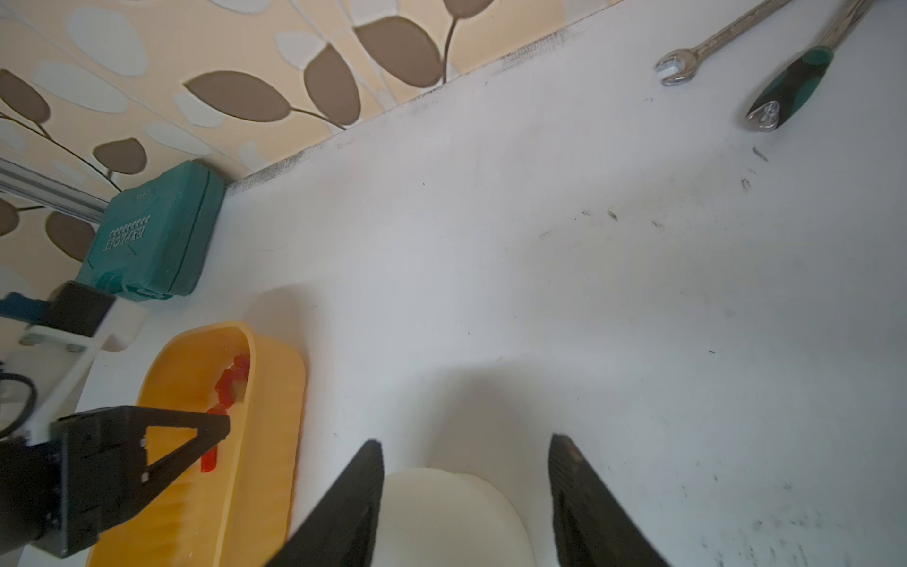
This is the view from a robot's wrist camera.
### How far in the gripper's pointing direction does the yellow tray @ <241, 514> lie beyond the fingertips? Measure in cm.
7.0 centimetres in the pointing direction.

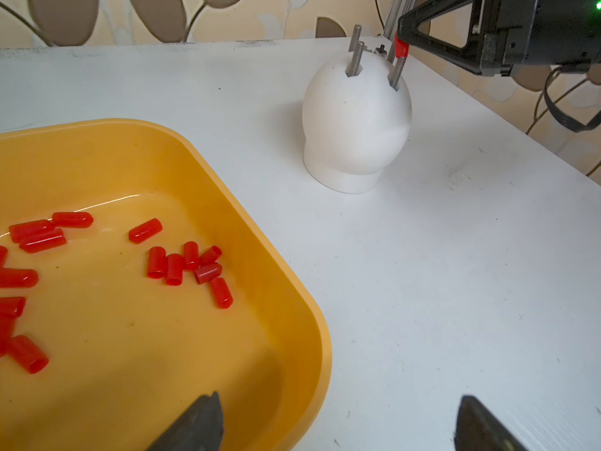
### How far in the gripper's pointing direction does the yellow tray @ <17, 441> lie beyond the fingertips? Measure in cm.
3.3 centimetres in the pointing direction.

